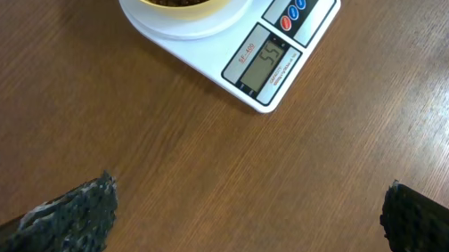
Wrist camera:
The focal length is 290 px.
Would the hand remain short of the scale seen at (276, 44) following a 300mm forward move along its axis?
Nope.
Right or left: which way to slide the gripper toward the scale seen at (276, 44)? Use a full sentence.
To line up with the scale seen at (276, 44), the gripper must shift right.
